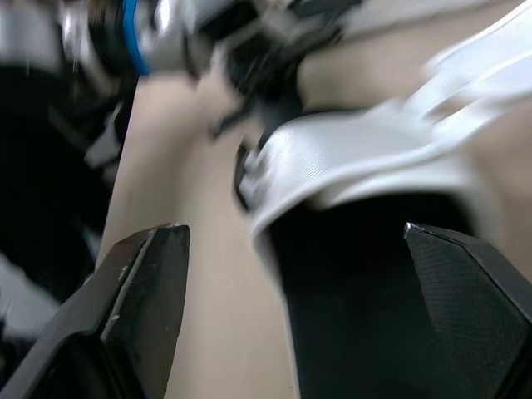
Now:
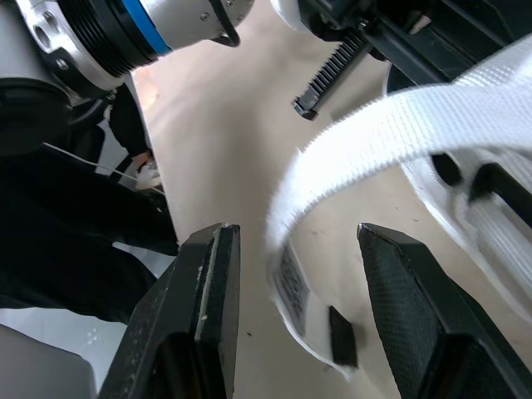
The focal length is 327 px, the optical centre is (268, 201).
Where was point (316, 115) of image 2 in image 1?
[217, 139]
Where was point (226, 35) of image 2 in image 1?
[192, 74]
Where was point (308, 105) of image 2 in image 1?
[213, 130]
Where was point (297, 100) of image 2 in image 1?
[209, 125]
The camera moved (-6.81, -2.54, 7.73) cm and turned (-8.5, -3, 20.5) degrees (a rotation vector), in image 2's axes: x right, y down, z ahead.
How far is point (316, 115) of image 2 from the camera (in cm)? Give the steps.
In image 1: (217, 139)
Lens distortion: small
With the camera's turn undone = (217, 139) rotated by (8.5, 3, -20.5) degrees = (205, 108)
Parallax in x = 205 - 316 = -111 px
Pixels from centre = 205 - 268 = -63 px
Depth = (focal length * move right - pixels from centre * move ahead) / parallax = (327 * (-6.81) - (-63) * 7.73) / (-111) = (-2226.87 - (-486.99)) / (-111) = -1739.88 / (-111) = 15.7 cm
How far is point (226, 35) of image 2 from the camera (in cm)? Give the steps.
In image 1: (192, 74)
Lens distortion: small
With the camera's turn undone = (192, 74) rotated by (8.5, 3, -20.5) degrees = (155, 52)
Parallax in x = 155 - 226 = -71 px
Pixels from centre = 155 - 268 = -113 px
Depth = (focal length * move right - pixels from centre * move ahead) / parallax = (327 * (-6.81) - (-113) * 7.73) / (-71) = (-2226.87 - (-873.49)) / (-71) = -1353.38 / (-71) = 19.1 cm
